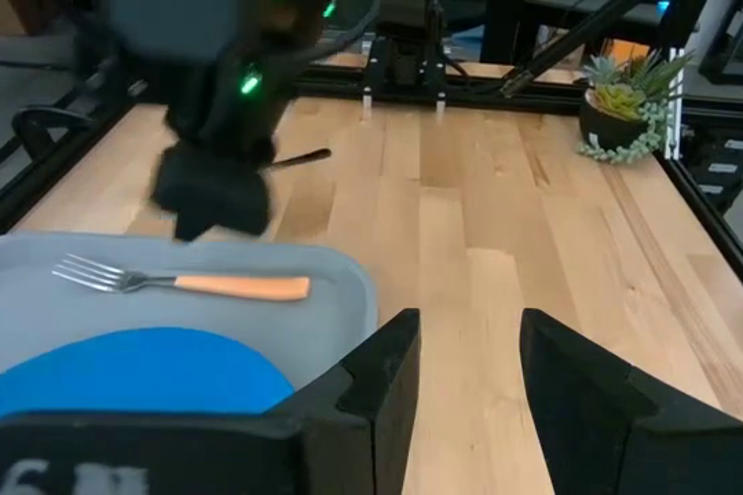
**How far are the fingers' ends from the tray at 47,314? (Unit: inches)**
Roughly 15.7 in

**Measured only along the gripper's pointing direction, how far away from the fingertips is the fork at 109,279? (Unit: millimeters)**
Roughly 254 mm

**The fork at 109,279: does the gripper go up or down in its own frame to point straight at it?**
Down

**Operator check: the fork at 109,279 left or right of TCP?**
Left

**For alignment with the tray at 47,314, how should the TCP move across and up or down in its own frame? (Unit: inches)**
12.5 in to the left; 4.4 in down

